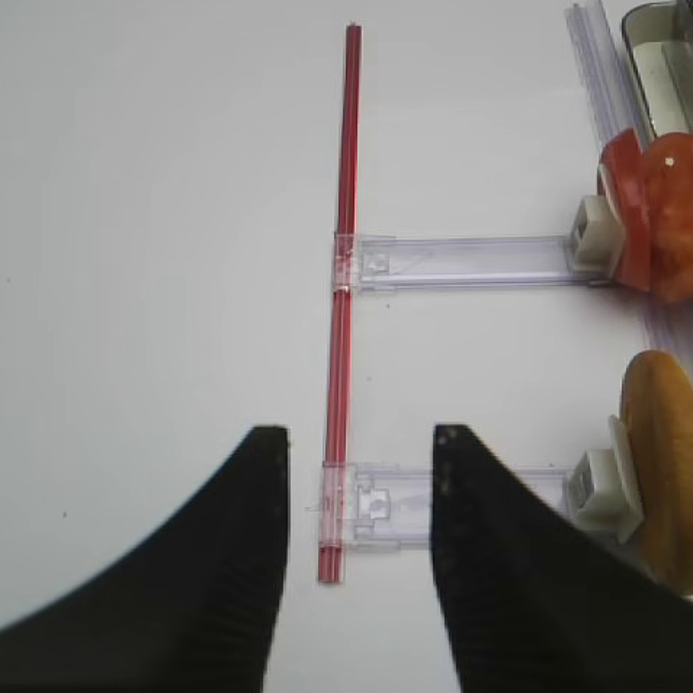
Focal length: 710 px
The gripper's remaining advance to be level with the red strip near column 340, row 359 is 0.239 m.
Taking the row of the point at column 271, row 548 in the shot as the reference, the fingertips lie above it.
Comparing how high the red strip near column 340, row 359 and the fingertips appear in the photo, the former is higher.
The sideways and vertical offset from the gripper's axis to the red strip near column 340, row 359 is 0.007 m left and 0.092 m down.
